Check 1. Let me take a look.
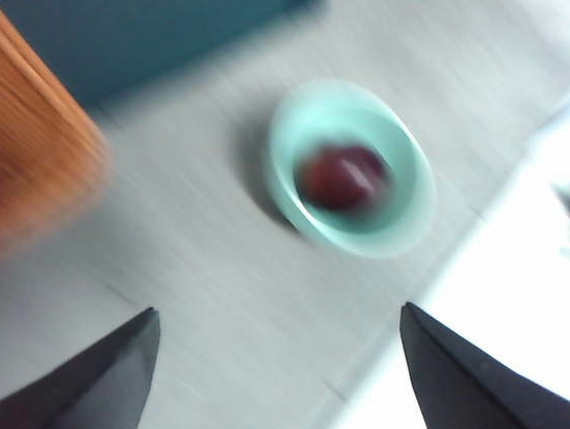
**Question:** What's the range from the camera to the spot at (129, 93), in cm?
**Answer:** 32.7 cm

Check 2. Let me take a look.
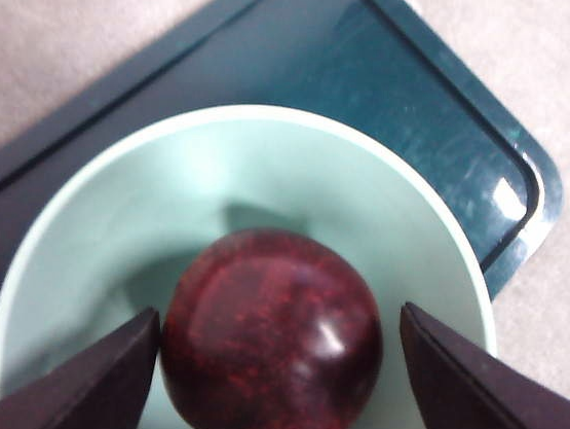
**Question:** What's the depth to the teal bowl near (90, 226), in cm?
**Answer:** 12.5 cm

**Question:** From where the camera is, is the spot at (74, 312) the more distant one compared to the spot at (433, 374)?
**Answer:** yes

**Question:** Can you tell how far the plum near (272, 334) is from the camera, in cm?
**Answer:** 10.3 cm

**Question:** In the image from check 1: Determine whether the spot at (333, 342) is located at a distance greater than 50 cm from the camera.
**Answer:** no

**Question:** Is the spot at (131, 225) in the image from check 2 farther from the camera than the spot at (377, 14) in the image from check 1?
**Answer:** no

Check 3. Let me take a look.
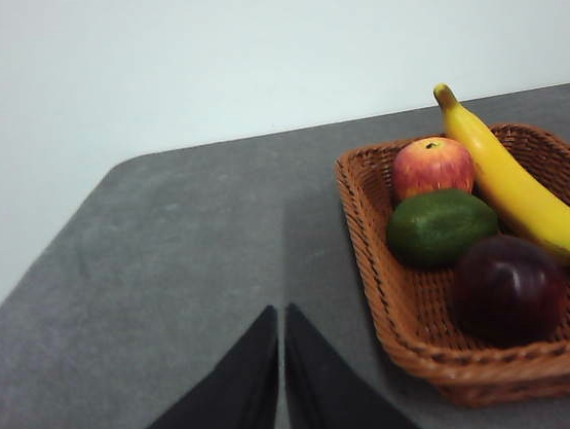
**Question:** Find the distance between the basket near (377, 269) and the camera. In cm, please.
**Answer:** 28.7 cm

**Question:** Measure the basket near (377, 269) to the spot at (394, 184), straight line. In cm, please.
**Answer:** 14.7 cm

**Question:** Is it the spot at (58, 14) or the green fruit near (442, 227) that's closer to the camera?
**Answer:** the green fruit near (442, 227)

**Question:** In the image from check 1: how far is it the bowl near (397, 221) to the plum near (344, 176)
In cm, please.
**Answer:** 6.0 cm

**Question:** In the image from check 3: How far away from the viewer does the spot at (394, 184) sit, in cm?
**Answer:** 41.4 cm

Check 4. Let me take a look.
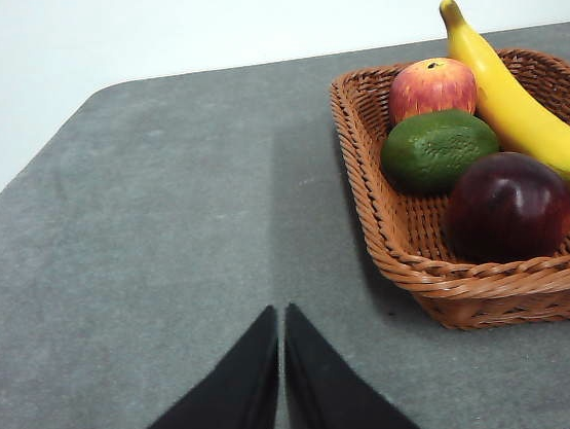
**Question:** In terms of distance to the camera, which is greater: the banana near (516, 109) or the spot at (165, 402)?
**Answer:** the banana near (516, 109)

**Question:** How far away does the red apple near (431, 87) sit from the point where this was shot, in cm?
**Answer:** 35.7 cm

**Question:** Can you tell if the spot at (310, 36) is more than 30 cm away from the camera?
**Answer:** yes

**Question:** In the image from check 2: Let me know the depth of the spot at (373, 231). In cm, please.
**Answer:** 15.2 cm

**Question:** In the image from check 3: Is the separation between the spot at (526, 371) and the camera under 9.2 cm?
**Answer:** no

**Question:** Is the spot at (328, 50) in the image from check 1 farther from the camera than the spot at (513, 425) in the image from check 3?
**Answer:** yes

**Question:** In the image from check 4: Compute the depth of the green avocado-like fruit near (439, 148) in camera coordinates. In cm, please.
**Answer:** 31.3 cm

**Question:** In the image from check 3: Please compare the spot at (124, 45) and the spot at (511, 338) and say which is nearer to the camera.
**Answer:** the spot at (511, 338)

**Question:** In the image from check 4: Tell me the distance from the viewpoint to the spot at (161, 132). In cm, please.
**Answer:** 52.7 cm

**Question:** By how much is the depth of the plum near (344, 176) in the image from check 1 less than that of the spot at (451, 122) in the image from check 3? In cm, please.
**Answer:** 10.3 cm

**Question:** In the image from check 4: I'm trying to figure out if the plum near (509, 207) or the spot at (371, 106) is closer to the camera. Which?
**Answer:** the plum near (509, 207)

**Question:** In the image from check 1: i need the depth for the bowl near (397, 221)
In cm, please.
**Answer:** 34.5 cm

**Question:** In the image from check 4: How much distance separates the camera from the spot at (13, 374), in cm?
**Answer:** 26.4 cm

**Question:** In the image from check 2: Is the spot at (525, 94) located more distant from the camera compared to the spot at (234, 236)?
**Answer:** yes

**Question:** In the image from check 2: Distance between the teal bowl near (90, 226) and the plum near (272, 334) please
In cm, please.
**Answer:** 5.9 cm

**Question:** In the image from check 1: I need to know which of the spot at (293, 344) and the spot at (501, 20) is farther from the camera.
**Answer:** the spot at (501, 20)

